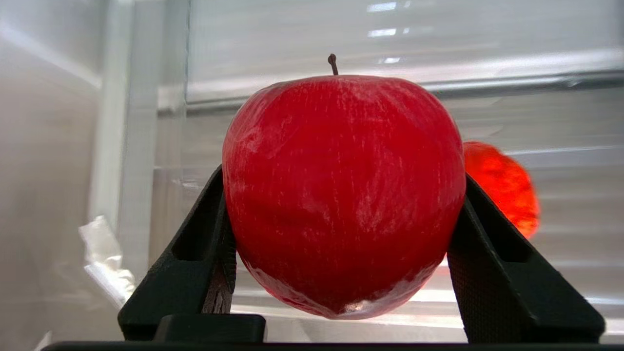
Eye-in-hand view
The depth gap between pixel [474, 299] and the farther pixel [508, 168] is 122 millimeters.
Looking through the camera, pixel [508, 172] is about 203 millimeters away.
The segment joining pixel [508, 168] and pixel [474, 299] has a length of 153 millimeters.
